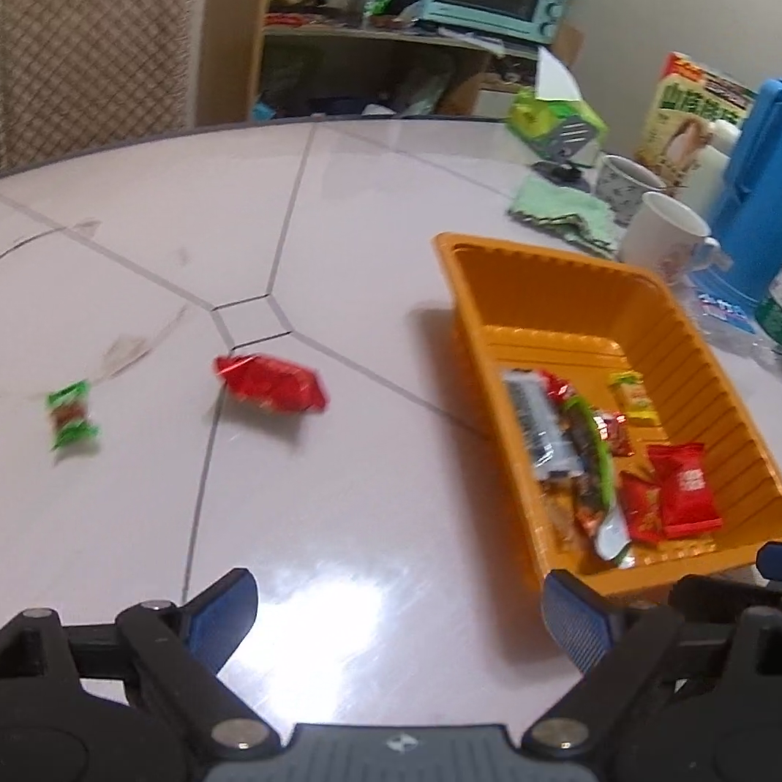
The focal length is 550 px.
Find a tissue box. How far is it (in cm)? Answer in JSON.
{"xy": [555, 121], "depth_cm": 66.7}
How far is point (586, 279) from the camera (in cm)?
41.5
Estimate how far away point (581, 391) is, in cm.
40.7
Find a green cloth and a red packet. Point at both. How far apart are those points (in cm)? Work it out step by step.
Green cloth: at (562, 209), depth ≈ 55.9 cm
Red packet: at (273, 382), depth ≈ 31.1 cm
Gap across the image ≈ 34.5 cm
Depth gap = 55.9 - 31.1 = 24.8 cm
Total distance = √(gap across the image² + depth gap²) = √(34.5² + 24.8²) = 42.5 cm
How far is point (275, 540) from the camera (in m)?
0.28
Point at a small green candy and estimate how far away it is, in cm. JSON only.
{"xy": [70, 415], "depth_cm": 28.0}
